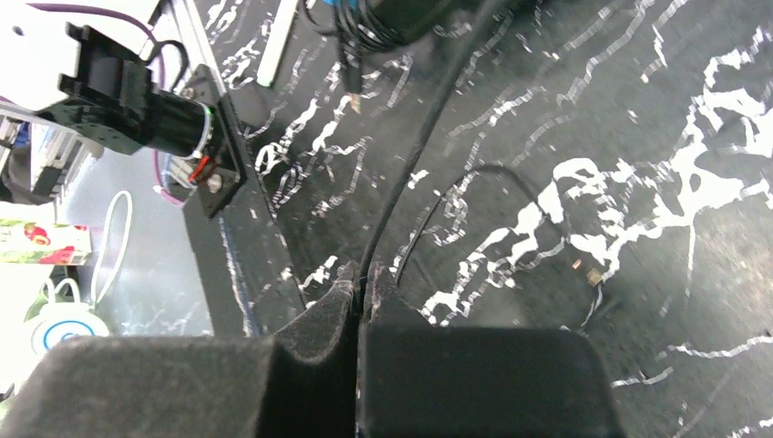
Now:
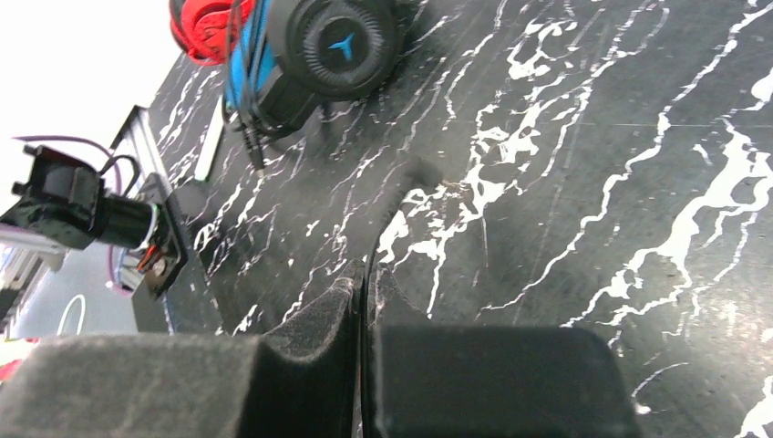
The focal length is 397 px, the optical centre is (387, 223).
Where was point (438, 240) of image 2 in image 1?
[610, 240]
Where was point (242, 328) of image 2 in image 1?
[318, 278]
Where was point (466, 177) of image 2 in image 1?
[672, 159]
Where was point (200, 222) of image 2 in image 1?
[264, 138]
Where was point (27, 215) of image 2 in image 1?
[70, 114]
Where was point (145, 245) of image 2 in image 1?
[197, 155]
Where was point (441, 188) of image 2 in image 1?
[626, 167]
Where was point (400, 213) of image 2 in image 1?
[553, 188]
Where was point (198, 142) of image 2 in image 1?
[258, 34]
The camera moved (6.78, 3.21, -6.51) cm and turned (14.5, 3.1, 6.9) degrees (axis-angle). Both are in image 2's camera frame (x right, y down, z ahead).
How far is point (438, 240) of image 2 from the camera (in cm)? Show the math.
In image 1: (610, 240)
Lens distortion: small
Corrected for the turn = (610, 240) rotated by (-14.5, -3.1, -6.9) degrees = (596, 315)
Shift in x = 596 - 438 = 158 px
Pixels from centre = 596 - 387 = 209 px
Depth = (focal length × move right - pixels from centre × move ahead) / shift = (397 × 6.78 - 209 × (-6.51)) / 158 = (2691.66 - (-1360.59)) / 158 = 4052.25 / 158 = 25.6 cm
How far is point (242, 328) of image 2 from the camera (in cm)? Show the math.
In image 1: (318, 278)
Lens distortion: small
Corrected for the turn = (318, 278) rotated by (-14.5, -3.1, -6.9) degrees = (304, 398)
Shift in y = 398 - 328 = 70 px
Pixels from centre = 398 - 223 = 175 px
Depth = (focal length × move down - pixels from centre × move ahead) / shift = (397 × 3.21 - 175 × (-6.51)) / 70 = (1274.37 - (-1139.25)) / 70 = 2413.62 / 70 = 34.5 cm
